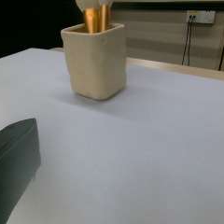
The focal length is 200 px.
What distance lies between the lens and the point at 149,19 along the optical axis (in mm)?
1434

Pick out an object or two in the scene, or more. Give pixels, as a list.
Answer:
- brush heads [93, 5]

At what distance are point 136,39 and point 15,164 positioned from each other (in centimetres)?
161.8

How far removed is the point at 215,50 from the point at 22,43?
47.19 inches

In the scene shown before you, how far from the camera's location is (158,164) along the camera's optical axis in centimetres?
21.5

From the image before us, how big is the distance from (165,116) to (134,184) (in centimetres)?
12.5

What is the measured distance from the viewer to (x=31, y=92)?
38.9 centimetres

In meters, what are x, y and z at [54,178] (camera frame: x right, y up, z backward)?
(-0.059, -0.069, -0.212)

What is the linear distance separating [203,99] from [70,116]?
0.212m

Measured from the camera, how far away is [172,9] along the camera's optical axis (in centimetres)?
100.0

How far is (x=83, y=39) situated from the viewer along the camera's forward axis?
0.932 feet

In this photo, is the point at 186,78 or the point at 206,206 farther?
the point at 186,78

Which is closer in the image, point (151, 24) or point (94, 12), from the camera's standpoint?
point (94, 12)

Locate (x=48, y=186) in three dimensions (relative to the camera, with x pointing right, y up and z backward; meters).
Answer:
(-0.064, -0.075, -0.205)

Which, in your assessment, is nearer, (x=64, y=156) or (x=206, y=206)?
(x=206, y=206)

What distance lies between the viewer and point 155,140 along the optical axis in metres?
0.248

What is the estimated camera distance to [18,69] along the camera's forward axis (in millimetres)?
506

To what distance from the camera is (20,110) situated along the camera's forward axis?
1.104 feet
